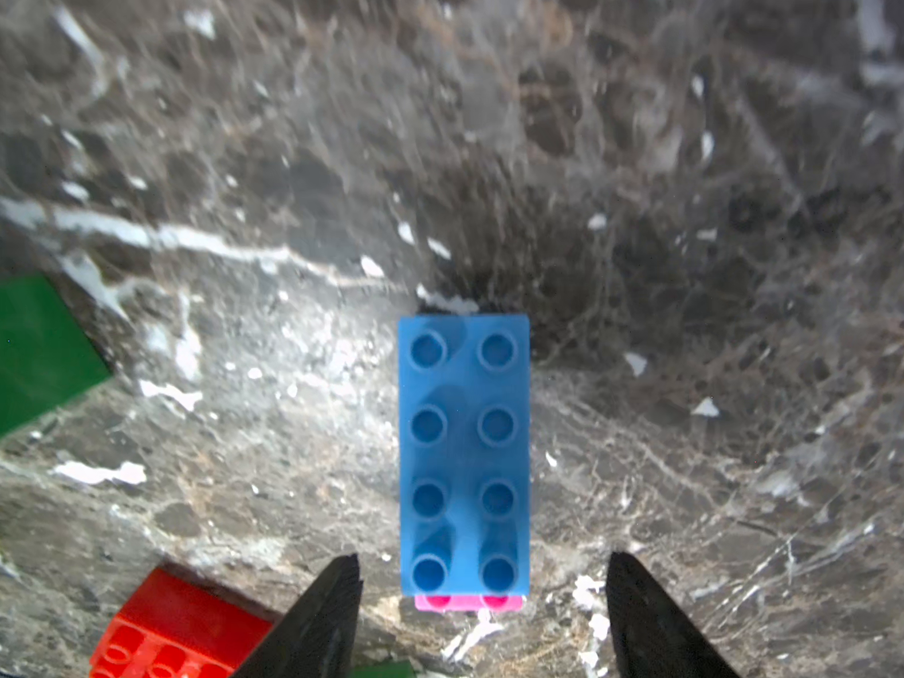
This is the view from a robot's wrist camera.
Query: Filling the blank in 'the green squarish base brick at (30, 345) is to the ___ of the blue lego brick at (462, 356)', which word makes it true, left or right?
Result: left
Query: To correct an aim that landed on the green squarish base brick at (30, 345) when the blue lego brick at (462, 356) was the target, which way in the image should it move, right or left?
Result: right
